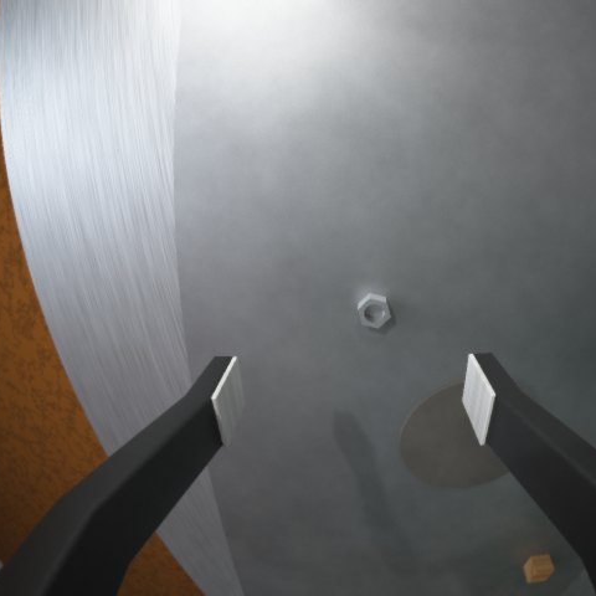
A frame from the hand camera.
[request] What's the lateral misalignment of the cube relative to the jaws?
[reply] 18.8 centimeters to the right
[request] What's the lateral misalignment of the nut relative to the jaws?
[reply] 1.0 centimeters to the right
[request] What's the lateral misalignment of point 281,232 relative to the jaws?
[reply] 3.9 centimeters to the left
[request] What's the lateral misalignment of point 66,225 relative to the jaws?
[reply] 19.3 centimeters to the left
[request] What distance is the nut from the camera at?
[reply] roughly 21.8 centimeters
[request] What's the camera's distance to the cube?
[reply] roughly 29.7 centimeters
